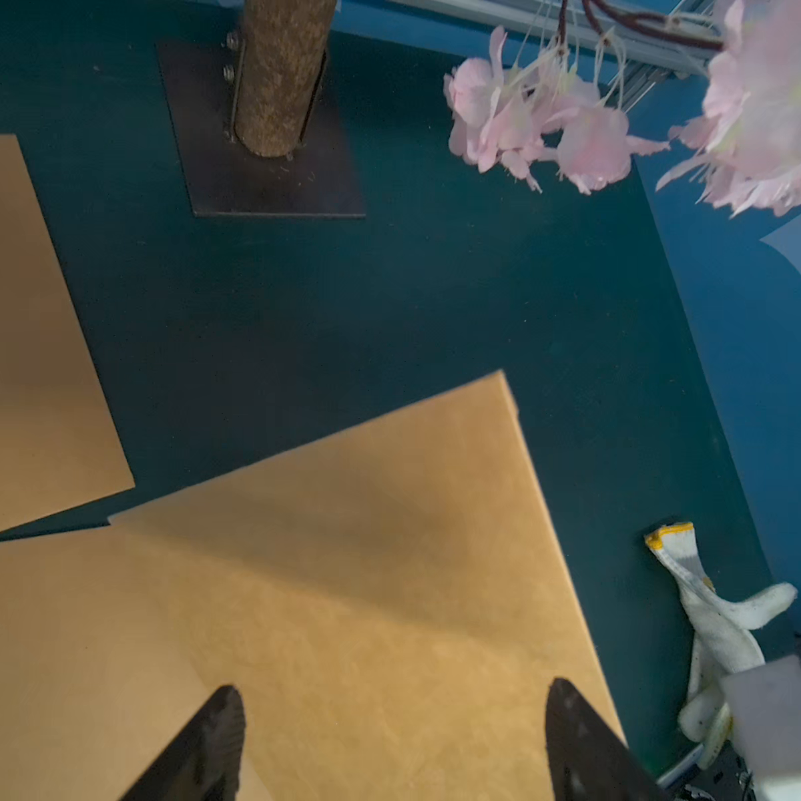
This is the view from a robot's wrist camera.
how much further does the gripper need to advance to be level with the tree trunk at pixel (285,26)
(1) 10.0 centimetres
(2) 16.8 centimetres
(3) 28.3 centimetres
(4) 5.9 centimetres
(3) 28.3 centimetres
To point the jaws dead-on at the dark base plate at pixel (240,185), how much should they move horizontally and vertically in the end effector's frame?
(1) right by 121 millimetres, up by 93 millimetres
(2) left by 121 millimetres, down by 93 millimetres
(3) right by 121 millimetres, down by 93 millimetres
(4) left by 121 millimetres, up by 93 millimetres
(4) left by 121 millimetres, up by 93 millimetres
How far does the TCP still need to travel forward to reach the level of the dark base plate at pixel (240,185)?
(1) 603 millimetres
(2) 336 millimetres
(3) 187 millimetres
(2) 336 millimetres
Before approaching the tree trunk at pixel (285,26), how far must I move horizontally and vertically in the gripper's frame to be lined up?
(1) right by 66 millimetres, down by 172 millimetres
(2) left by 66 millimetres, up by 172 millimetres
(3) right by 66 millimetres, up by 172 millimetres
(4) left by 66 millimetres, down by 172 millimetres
(2) left by 66 millimetres, up by 172 millimetres
